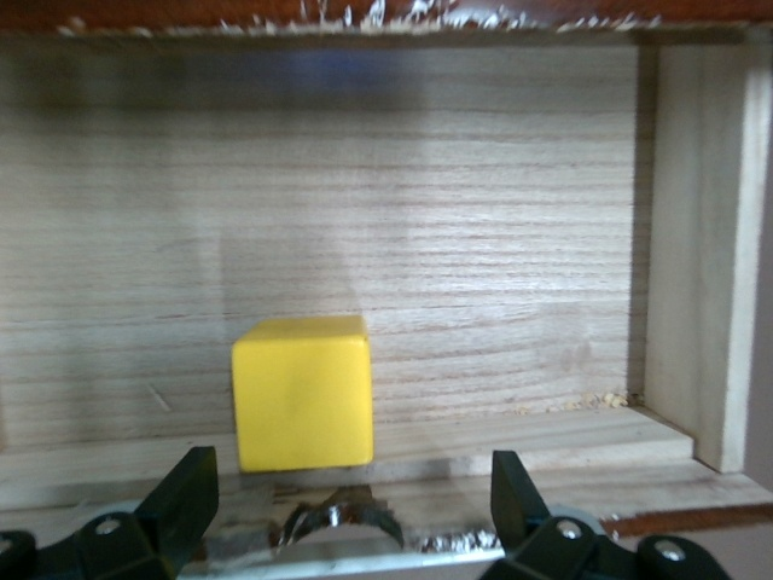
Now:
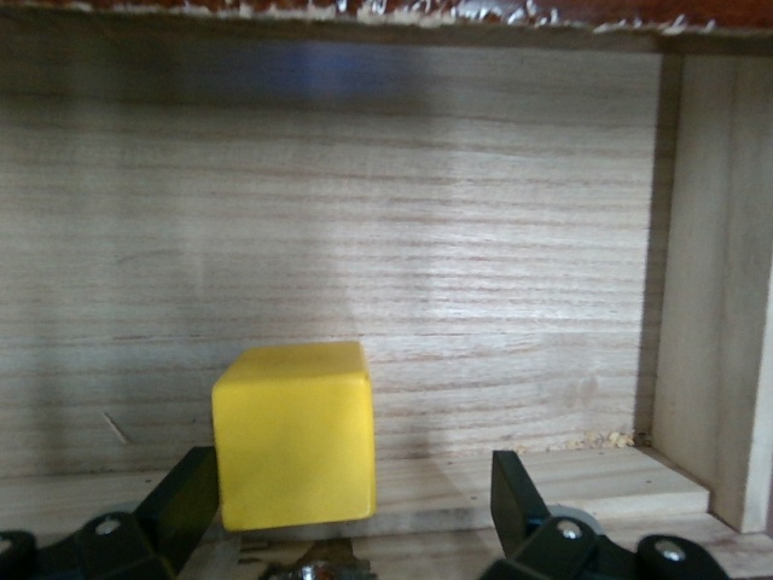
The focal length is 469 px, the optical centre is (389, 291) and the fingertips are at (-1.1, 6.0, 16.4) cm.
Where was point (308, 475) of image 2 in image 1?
[314, 425]
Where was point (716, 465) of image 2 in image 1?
[699, 416]
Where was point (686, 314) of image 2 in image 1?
[669, 281]
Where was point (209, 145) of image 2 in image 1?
[234, 144]
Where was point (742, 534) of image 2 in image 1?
[722, 474]
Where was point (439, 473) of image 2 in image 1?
[448, 431]
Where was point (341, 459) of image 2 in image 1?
[342, 412]
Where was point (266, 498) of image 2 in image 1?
[277, 444]
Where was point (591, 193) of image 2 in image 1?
[578, 174]
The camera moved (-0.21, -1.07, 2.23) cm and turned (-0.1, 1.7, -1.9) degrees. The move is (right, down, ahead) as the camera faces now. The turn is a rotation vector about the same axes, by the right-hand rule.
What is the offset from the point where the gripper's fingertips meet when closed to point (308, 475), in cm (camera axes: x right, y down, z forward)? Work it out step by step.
Same point in image 1: (314, 425)
Lens distortion: small
Without the rotation = (314, 425) rotated by (0.1, -1.7, 1.9) degrees = (295, 422)
Shift in y = 422 − 475 = -53 px
Pixels from centre = 422 − 291 = 131 px
Depth = (focal length × move down − pixels from centre × move ahead) ÷ shift = (469 × (-1.07) − 131 × 2.23) ÷ (-53) = (-501.83 − 292.13) ÷ (-53) = -793.96 ÷ (-53) = 15.0 cm
Right of the camera = (x − centre x) × depth ÷ focal length = (308 − 389) × 15.0 ÷ 469 = -2.6 cm
Down from the camera = (y − centre y) × depth ÷ focal length = (475 − 291) × 15.0 ÷ 469 = 5.9 cm
From the fingertips = (right, down, depth) − fingertips = (-2.6, 5.9, 15.0) − (-1.1, 6.0, 16.4) = (-1.5, -0.1, -1.4) cm
Is that point where the fingertips would close? yes
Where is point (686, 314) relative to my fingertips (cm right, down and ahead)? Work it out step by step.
Same point in image 1: (669, 281)
Lens distortion: small
Without the rotation = (669, 281) rotated by (0.1, -1.7, 1.9) degrees = (651, 289)
Shift in x = 651 − 686 = -35 px
Pixels from centre = 651 − 389 = 262 px
Depth = (focal length × move right − pixels from centre × move ahead) ÷ shift = (469 × (-0.21) − 262 × 2.23) ÷ (-35) = (-98.49 − 584.26) ÷ (-35) = -682.75 ÷ (-35) = 19.5 cm
Right of the camera ≈ 12.5 cm
Down from the camera ≈ 1.0 cm
From the fingertips = (right, down, depth) − fingertips = (12.5, 1.0, 19.5) − (-1.1, 6.0, 16.4) = (13.6, -5.0, 3.1) cm
Is that point where the fingertips would close? no
